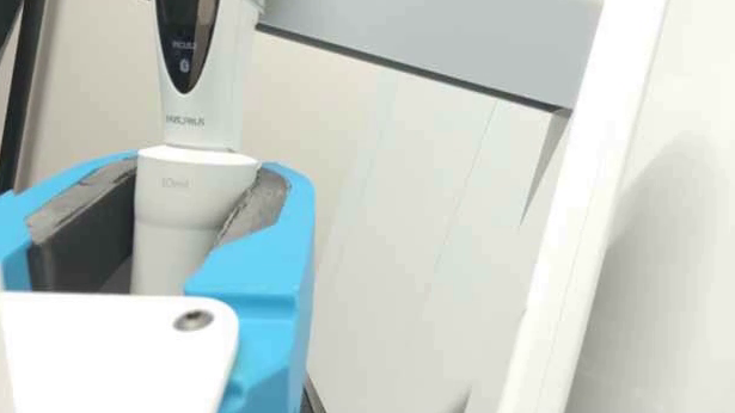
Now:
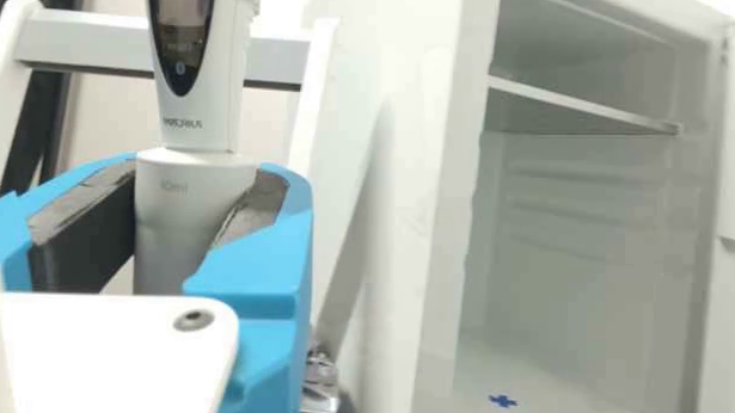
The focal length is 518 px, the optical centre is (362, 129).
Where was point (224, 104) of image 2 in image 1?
moved
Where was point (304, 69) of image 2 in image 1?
[580, 73]
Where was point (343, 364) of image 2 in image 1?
out of view
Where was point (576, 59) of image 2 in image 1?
out of view
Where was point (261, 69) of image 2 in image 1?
[475, 54]
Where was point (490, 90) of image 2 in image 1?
out of view
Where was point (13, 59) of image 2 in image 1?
out of view
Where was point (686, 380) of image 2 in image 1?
out of view
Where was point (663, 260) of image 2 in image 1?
out of view
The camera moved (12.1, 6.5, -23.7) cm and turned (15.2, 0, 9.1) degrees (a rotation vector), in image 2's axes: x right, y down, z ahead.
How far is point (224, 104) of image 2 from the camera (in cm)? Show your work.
Same point in image 1: it moved, so can't triangulate
Estimated depth: about 12.2 cm
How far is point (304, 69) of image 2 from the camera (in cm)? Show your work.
Same point in image 1: (580, 73)
Lens distortion: small
With the camera's turn undone = (580, 73) rotated by (-15.2, 0, -9.1) degrees = (579, 177)
Disparity in x = 579 - 304 = 275 px
Pixels from centre = 579 - 362 = 217 px
Depth = (focal length * move right - pixels from centre * move ahead) / disparity = (518 * 12.1 - 217 * (-23.7)) / 275 = (6267.8 - (-5142.9)) / 275 = 11410.7 / 275 = 41.5 cm
